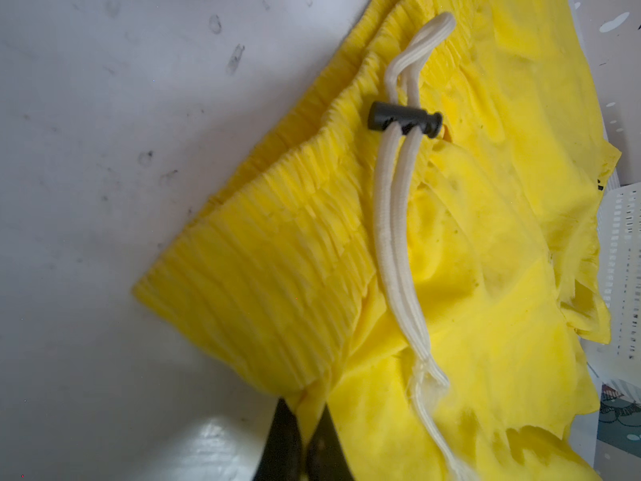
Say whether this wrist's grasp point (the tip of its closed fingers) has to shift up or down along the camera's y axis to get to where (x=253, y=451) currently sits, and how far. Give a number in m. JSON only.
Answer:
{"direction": "down", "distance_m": 0.026}

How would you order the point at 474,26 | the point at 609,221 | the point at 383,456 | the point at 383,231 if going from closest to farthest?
the point at 383,231 → the point at 383,456 → the point at 474,26 → the point at 609,221

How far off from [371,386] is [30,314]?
0.119 metres

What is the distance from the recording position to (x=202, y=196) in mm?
86

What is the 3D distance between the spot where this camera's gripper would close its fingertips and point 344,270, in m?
0.043

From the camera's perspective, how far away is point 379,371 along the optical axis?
12.4cm

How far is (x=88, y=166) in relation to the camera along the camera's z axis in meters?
0.067

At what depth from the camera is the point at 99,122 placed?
0.068m

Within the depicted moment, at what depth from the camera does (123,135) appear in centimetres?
7.2

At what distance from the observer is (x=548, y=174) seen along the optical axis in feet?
0.817

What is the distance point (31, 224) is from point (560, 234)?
36.3cm

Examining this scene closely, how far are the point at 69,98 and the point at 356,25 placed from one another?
11.5cm

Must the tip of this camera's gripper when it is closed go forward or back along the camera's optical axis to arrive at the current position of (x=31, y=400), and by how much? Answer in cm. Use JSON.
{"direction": "back", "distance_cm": 3.2}

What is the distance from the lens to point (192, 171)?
84 millimetres

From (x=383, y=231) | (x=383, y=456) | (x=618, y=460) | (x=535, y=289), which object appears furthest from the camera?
(x=618, y=460)

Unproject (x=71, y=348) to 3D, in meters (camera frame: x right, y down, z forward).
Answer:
(-0.066, 0.027, 0.067)

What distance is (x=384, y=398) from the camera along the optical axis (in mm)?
126

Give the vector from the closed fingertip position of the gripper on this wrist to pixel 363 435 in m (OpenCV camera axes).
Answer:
(0.026, 0.030, 0.026)

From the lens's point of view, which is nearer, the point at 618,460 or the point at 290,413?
the point at 290,413

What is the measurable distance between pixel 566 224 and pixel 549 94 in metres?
0.114

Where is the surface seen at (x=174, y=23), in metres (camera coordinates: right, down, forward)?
(-0.045, -0.063, 0.079)

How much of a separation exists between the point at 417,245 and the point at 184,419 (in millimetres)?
115

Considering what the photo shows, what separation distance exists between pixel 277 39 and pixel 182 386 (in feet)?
0.395

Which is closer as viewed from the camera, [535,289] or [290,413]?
[290,413]

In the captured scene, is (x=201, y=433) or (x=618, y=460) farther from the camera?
(x=618, y=460)

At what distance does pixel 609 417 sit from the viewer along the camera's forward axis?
0.609 metres

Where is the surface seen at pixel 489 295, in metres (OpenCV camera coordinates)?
(0.095, 0.029, 0.162)
